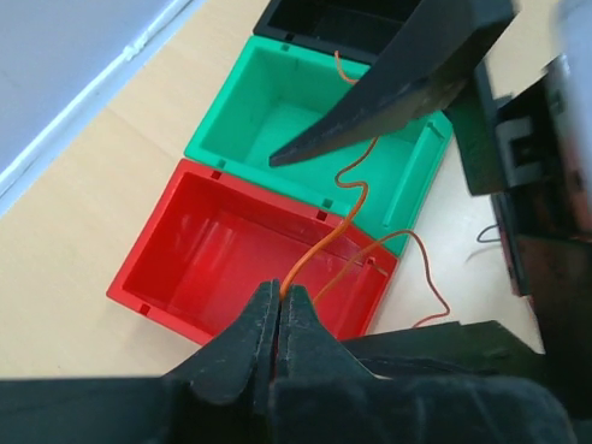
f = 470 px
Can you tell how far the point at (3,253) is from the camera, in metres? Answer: ~0.461 m.
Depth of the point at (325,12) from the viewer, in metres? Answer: ~0.479 m.
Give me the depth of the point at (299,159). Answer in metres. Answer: ~0.198 m.
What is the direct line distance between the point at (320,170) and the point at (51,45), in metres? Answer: ~0.290 m.
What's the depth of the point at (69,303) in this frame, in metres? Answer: ~0.429 m.
